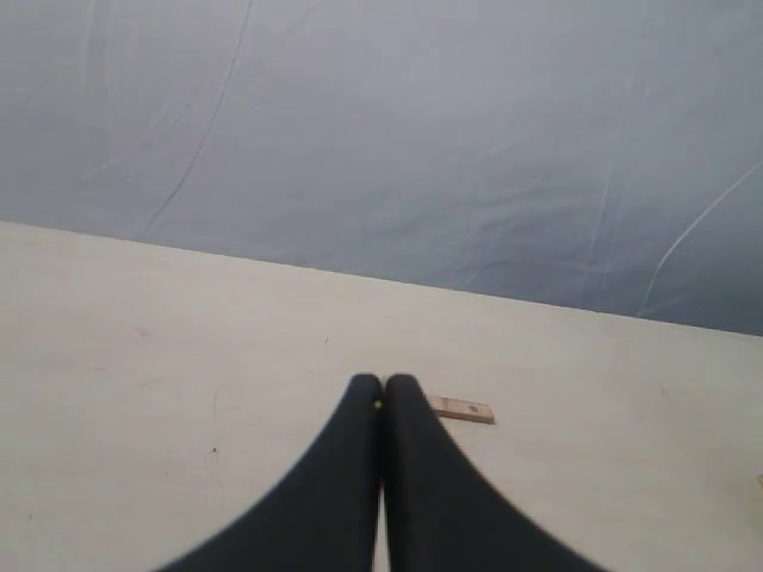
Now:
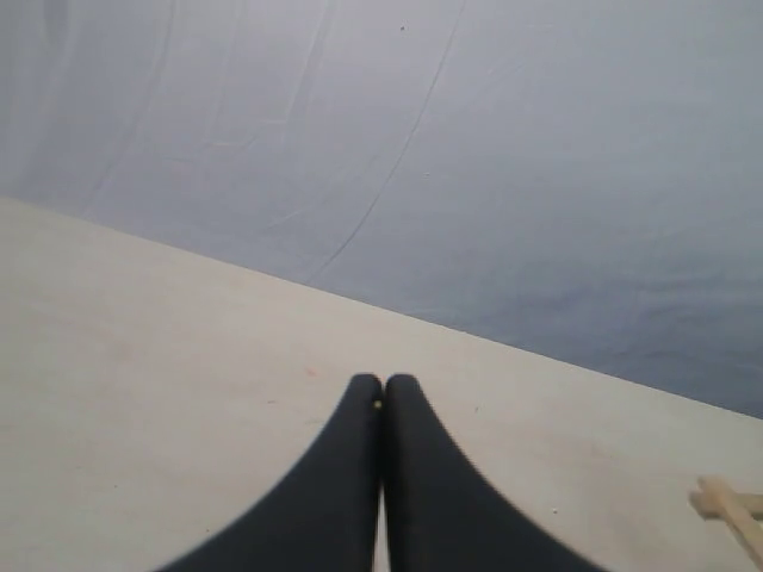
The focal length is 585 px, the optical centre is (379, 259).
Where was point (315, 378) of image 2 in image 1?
[149, 337]
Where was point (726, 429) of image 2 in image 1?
[552, 322]
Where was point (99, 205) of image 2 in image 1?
out of view
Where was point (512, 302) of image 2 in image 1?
[358, 233]
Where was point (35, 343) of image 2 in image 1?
out of view
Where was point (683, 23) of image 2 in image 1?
out of view
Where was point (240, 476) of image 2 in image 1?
[65, 454]
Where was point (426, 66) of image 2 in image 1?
out of view
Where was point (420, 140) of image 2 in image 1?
[241, 72]
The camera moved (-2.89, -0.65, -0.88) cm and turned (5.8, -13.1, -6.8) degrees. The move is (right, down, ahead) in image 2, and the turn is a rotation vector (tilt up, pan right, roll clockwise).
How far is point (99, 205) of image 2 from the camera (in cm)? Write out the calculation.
Match in image 1: out of view, so can't triangulate
Depth: about 77.7 cm
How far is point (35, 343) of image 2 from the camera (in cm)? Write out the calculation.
Match in image 1: out of view, so can't triangulate
Depth: about 46.5 cm
